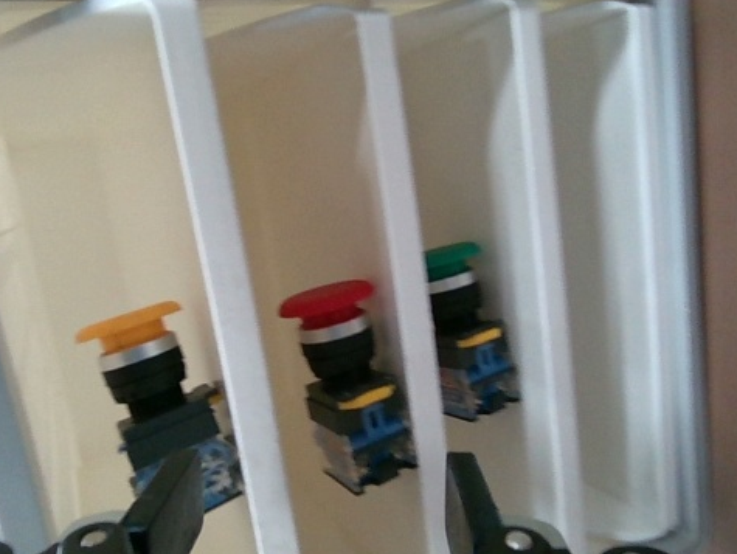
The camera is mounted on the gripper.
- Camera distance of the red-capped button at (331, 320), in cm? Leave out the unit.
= 23.1
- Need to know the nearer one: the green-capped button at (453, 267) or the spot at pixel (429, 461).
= spot at pixel (429, 461)
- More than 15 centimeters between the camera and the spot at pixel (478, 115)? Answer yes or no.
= yes
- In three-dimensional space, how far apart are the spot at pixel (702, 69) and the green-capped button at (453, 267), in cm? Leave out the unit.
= 13.8
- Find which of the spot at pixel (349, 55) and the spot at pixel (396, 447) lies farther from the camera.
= spot at pixel (396, 447)
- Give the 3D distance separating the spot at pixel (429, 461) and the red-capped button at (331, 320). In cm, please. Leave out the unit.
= 6.4
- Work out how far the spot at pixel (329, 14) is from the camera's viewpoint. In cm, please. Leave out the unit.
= 18.9
